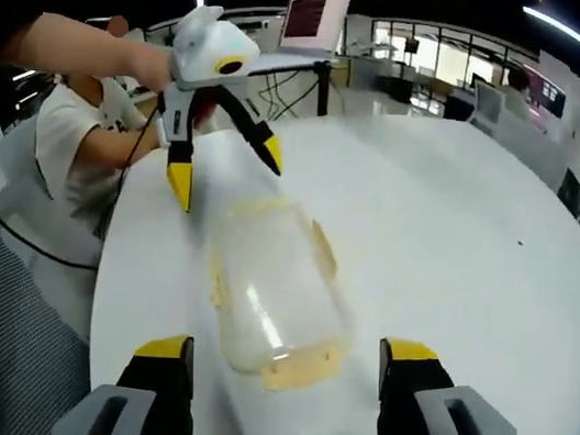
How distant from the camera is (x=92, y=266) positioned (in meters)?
0.220

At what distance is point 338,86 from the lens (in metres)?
4.259

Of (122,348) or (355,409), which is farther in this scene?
(122,348)

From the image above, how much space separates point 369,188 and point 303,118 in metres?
0.316

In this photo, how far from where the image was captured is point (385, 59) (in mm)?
3701

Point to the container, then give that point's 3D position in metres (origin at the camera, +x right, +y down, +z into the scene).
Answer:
(271, 290), at (-0.016, 0.066, 0.202)

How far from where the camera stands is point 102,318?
16.7 cm

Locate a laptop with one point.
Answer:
(321, 15)

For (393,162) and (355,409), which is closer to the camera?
(355,409)

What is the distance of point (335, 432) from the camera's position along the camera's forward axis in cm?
11.1

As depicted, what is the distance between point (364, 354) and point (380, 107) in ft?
13.390

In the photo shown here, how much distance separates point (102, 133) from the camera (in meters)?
0.364

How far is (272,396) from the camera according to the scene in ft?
0.439

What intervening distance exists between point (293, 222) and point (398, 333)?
16.3 centimetres

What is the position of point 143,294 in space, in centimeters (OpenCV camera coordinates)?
(-14.9, 7.6, 19.3)

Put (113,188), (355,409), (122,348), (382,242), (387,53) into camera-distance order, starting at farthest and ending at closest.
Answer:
1. (387,53)
2. (113,188)
3. (382,242)
4. (122,348)
5. (355,409)

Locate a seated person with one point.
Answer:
(74, 136)

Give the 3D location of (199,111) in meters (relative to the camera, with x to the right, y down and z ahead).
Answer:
(-0.102, -0.124, 0.234)

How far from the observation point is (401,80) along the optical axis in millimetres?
3731

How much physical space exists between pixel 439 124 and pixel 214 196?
2.473 feet
